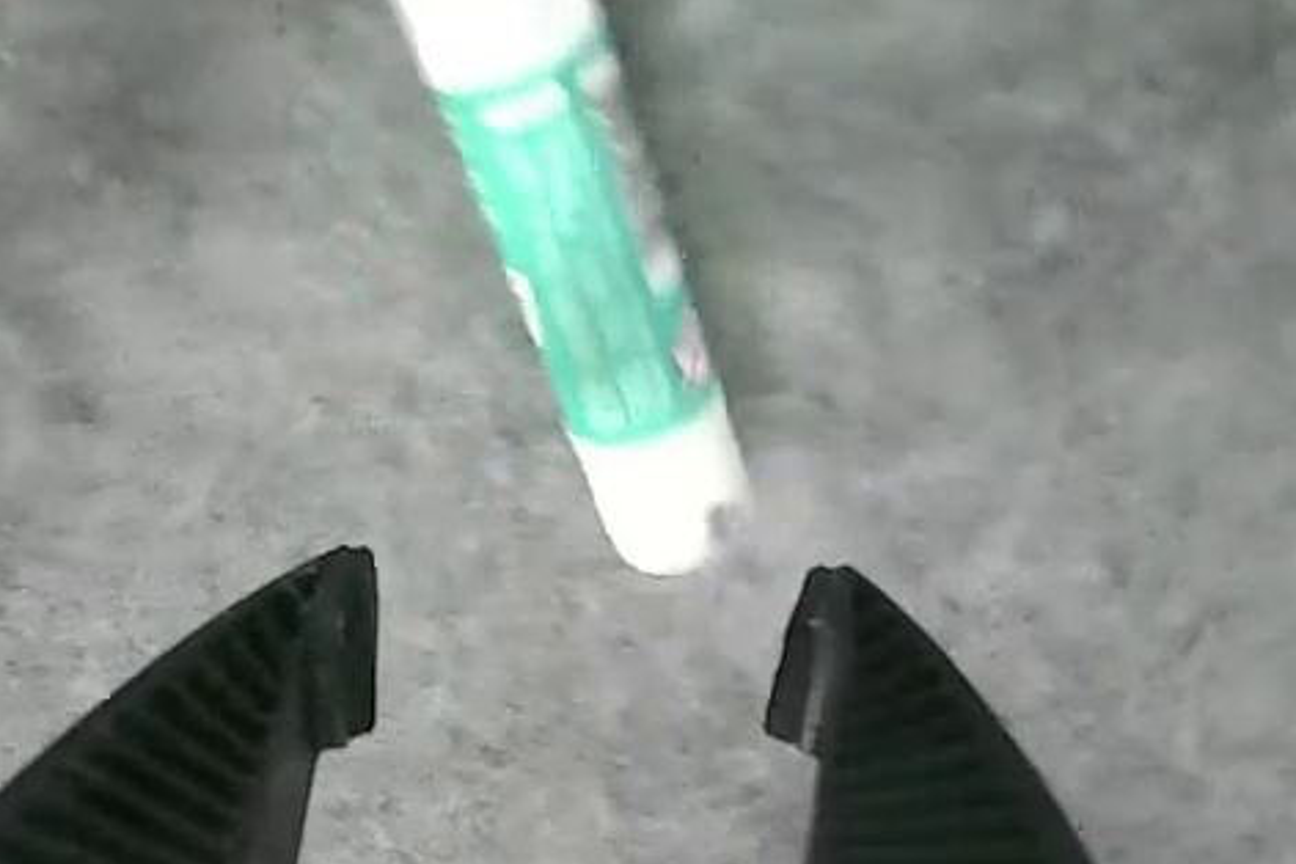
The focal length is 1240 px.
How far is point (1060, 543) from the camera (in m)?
0.175
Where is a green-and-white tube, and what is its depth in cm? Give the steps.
Pixel: (570, 268)
Edge pixels: (502, 264), (664, 211)
Apparent size = √((664 − 502)² + (264 − 211)²) = 170 px
Physical size ≈ 2.0 cm
Depth = focal length × physical size / apparent size = 1240 × 2.0 / 170 = 14.6 cm
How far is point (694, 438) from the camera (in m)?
0.159
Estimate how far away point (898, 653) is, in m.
0.114
